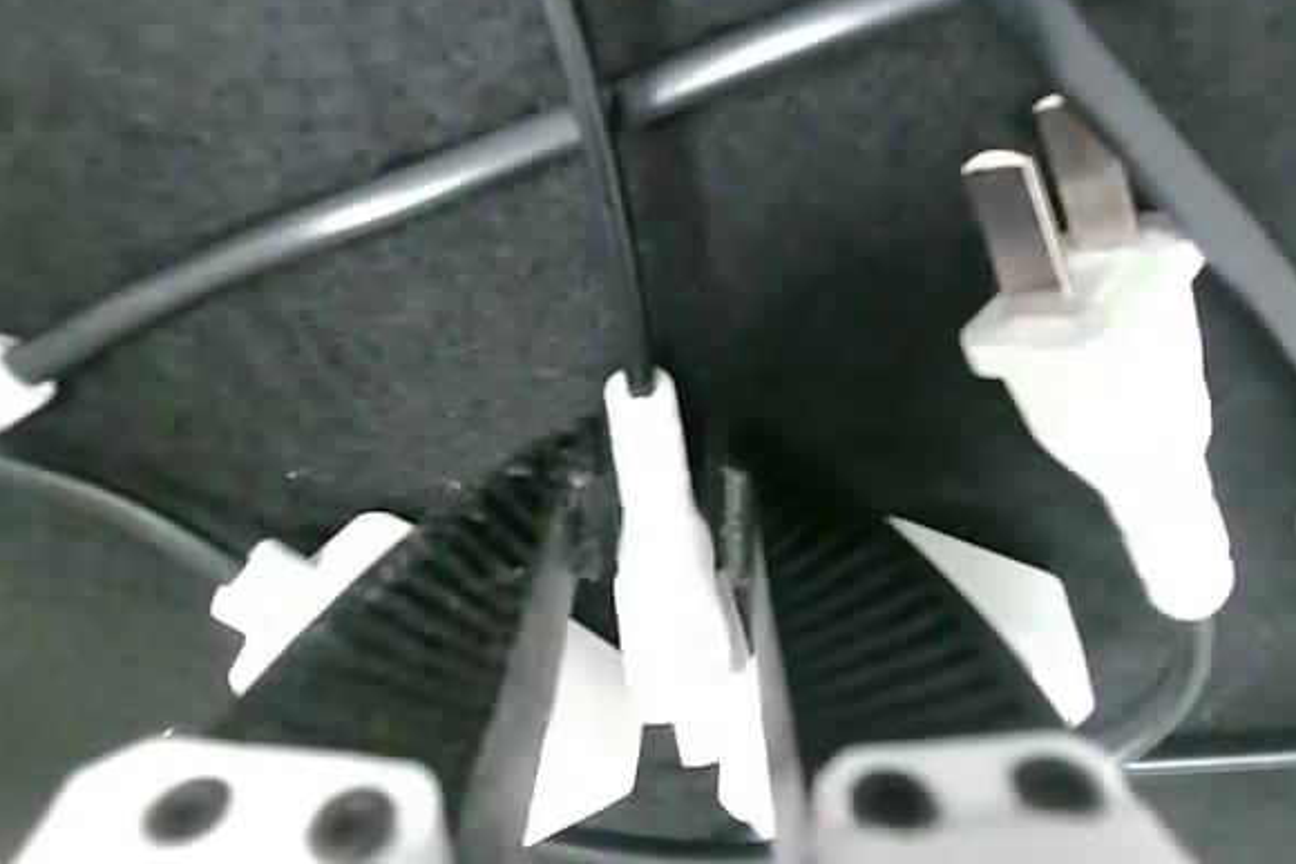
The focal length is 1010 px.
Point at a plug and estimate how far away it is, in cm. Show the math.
Location: (1091, 338)
Opposite edges: (1031, 431), (1194, 305)
Apparent size = √((1194 - 1031)² + (431 - 305)²) = 206 px
Real size ≈ 1.8 cm
Distance = focal length · real size / apparent size = 1010 · 1.8 / 206 = 8.8 cm
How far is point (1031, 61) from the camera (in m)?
0.084
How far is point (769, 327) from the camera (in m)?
0.109
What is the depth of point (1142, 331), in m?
0.089
